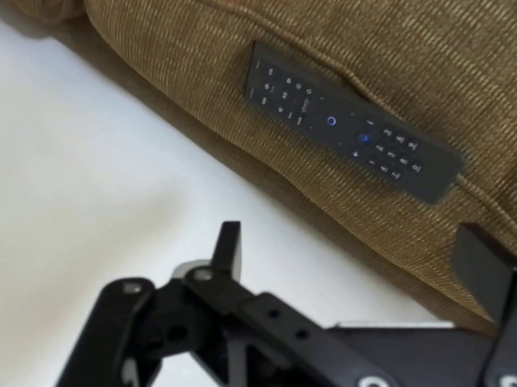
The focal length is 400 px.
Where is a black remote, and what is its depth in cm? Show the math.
Location: (354, 123)
Endpoints: (248, 69), (451, 183)
Apparent span = sqrt((451 - 248)^2 + (183 - 69)^2) = 233 px
Physical span ≈ 17.7 cm
Depth = focal length * physical span / apparent span = 400 * 17.7 / 233 = 30.4 cm
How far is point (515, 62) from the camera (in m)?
0.264
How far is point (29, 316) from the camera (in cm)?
43.6
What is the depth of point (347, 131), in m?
0.305
